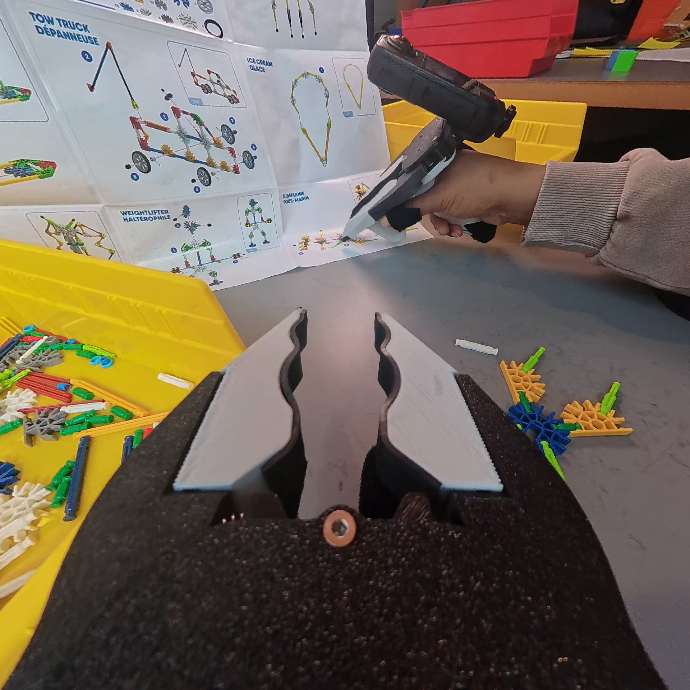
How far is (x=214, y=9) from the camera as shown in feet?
0.977

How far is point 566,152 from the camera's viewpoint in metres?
0.417

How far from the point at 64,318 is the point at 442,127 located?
378 millimetres

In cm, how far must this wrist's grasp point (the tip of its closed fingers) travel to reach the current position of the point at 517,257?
29.0

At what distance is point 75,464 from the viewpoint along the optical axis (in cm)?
18.9

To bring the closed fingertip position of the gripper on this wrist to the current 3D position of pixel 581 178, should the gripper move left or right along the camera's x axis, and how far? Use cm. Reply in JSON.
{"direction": "right", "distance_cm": 20.5}

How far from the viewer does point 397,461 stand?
70mm

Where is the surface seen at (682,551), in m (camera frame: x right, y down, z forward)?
(0.171, 0.104, 0.146)

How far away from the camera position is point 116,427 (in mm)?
209

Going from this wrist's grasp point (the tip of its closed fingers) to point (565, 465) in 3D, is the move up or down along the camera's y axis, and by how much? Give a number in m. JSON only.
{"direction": "down", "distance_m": 0.089}

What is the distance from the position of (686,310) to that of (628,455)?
171 mm

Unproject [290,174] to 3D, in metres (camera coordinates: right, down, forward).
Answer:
(-0.073, -0.227, 0.386)

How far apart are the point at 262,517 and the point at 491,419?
0.062 m

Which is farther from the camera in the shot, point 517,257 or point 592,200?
point 517,257

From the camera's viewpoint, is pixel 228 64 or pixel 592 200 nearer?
pixel 592 200

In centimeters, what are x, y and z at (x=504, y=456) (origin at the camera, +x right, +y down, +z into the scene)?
(3.8, 2.7, 6.9)

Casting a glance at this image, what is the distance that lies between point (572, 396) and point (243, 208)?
1.290ft

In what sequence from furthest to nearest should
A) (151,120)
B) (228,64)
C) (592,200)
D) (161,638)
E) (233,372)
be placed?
(228,64) → (151,120) → (592,200) → (233,372) → (161,638)

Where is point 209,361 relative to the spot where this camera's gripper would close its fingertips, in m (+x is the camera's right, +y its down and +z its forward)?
(-0.097, 0.026, 0.054)

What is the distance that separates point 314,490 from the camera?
17.9 centimetres

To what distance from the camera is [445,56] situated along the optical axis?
585mm

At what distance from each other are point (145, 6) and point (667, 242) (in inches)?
19.33

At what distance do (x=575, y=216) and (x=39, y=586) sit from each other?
1.355 feet

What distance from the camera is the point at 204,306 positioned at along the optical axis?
169mm

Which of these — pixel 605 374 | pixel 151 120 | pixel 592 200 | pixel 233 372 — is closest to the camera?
pixel 233 372

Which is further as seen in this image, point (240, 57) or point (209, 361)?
point (240, 57)

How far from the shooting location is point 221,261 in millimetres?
370
